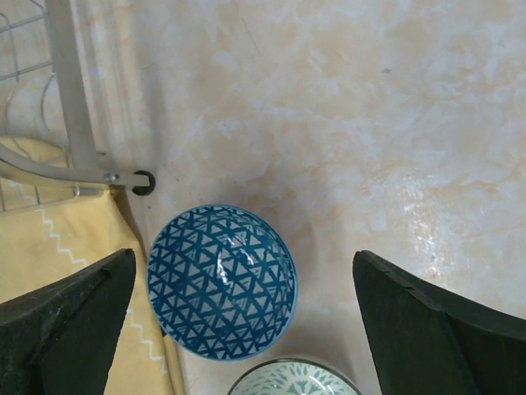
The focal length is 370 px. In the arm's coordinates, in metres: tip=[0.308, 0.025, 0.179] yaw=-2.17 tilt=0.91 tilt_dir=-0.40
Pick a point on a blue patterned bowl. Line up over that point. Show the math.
Blue patterned bowl: at (223, 281)
Going straight down, the gripper lands at: (294, 231)
Error right in the image ≈ -0.061 m
Error up in the image ≈ -0.043 m
Image right, in the arm's axes = (cos(yaw), sin(yaw)) = (cos(-2.17), sin(-2.17)) = (-0.564, -0.826)
Image up, in the arm's axes = (-sin(yaw), cos(yaw)) = (0.826, -0.564)
Move = error right · image right + error up · image up = -0.061 · (-0.564, -0.826) + (-0.043) · (0.826, -0.564) = (-0.001, 0.075) m
Goal = tip + move = (0.308, 0.025) + (-0.001, 0.075) = (0.307, 0.100) m
Distance to move = √((-0.001)² + 0.075²) = 0.075 m
Already lined up (within 0.02 m)? 0.075 ≥ 0.02, so no
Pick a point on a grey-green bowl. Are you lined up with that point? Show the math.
Grey-green bowl: at (296, 393)
Going straight down, the gripper lands at: (294, 231)
Error right in the image ≈ 0.003 m
Error up in the image ≈ -0.135 m
Image right, in the arm's axes = (cos(yaw), sin(yaw)) = (cos(-2.17), sin(-2.17)) = (-0.564, -0.826)
Image up, in the arm's axes = (-sin(yaw), cos(yaw)) = (0.826, -0.564)
Move = error right · image right + error up · image up = 0.003 · (-0.564, -0.826) + (-0.135) · (0.826, -0.564) = (-0.113, 0.074) m
Goal = tip + move = (0.308, 0.025) + (-0.113, 0.074) = (0.195, 0.099) m
Distance to move = √((-0.113)² + 0.074²) = 0.135 m
Lined up (within 0.02 m)? 0.135 ≥ 0.02, so no
